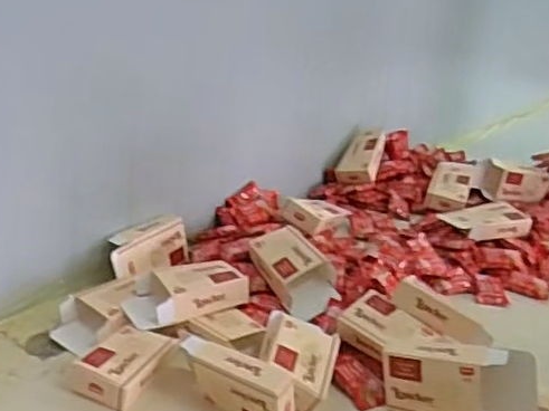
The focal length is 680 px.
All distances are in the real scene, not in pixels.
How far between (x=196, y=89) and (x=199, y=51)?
0.057m

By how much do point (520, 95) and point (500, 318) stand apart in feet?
4.415

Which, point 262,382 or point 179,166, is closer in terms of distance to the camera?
point 262,382

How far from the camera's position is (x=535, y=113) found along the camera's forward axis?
2.246m

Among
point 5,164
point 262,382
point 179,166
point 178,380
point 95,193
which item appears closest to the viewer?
point 262,382

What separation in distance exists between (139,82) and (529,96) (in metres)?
1.610

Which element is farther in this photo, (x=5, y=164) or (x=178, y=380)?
(x=5, y=164)

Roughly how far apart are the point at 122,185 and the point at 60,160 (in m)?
0.100

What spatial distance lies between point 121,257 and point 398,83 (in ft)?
2.868

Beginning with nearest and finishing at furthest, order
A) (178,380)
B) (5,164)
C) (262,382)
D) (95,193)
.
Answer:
(262,382)
(178,380)
(5,164)
(95,193)

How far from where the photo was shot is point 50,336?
805 mm

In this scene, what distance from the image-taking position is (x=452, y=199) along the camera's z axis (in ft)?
4.098

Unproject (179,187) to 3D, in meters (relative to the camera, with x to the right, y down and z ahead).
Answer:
(-0.146, -0.028, 1.029)

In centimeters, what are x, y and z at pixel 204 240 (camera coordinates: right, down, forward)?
(-10.9, 5.4, 104.2)

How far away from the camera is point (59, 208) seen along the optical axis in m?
0.876

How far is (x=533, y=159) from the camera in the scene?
138.9 centimetres

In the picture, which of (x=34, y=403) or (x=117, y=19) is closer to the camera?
(x=34, y=403)

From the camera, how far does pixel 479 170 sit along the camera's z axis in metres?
1.358

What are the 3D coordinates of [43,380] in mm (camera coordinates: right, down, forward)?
(-252, 191, 726)

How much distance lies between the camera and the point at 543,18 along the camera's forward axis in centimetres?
208.2

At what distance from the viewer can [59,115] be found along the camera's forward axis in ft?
2.816

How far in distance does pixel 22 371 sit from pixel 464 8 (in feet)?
4.580

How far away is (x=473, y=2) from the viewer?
1.744 meters
